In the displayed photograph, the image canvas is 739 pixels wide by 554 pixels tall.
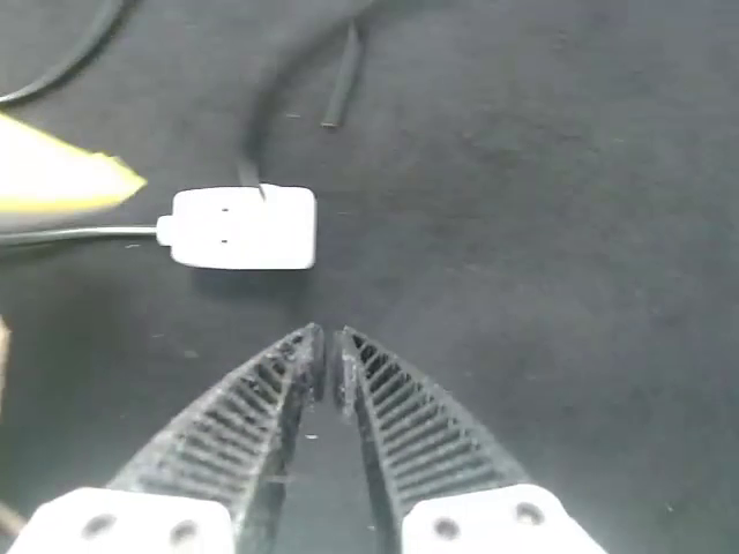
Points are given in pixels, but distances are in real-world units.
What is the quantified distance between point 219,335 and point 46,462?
8.3cm

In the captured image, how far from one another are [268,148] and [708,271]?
18.6 centimetres

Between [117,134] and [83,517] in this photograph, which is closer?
[83,517]

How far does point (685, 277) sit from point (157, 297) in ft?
0.700

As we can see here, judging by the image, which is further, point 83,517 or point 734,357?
point 734,357

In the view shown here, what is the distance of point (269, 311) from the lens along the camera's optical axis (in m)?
0.210

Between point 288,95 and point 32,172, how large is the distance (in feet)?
0.349

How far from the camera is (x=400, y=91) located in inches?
8.47

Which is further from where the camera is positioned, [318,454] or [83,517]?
[318,454]

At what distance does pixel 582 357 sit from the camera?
0.213 metres

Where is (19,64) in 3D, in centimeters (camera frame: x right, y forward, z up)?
(-13.9, 21.1, 8.3)

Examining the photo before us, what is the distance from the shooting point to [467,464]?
0.086m

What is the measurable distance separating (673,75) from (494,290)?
0.383 ft

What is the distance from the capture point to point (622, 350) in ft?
0.699

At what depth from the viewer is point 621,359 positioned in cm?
21.3

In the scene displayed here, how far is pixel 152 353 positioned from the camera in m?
0.208

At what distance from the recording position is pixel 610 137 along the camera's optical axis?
216 mm

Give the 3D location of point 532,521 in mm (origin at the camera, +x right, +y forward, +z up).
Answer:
(24, 76, -36)

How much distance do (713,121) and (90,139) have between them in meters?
0.255

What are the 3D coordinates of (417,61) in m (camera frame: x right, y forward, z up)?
(0.022, 0.216, 0.085)

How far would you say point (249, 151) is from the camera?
0.698ft
